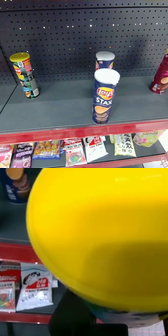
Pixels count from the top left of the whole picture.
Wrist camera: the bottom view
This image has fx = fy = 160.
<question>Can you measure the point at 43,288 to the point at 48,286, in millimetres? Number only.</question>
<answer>22</answer>
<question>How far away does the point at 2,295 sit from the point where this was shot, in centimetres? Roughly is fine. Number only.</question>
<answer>72</answer>
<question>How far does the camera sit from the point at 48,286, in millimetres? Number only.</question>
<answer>727</answer>
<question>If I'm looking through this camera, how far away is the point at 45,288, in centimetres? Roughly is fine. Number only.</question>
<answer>72</answer>
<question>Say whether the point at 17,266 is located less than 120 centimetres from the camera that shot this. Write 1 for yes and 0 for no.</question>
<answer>1</answer>
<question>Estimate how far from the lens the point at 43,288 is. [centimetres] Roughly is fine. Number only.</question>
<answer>72</answer>
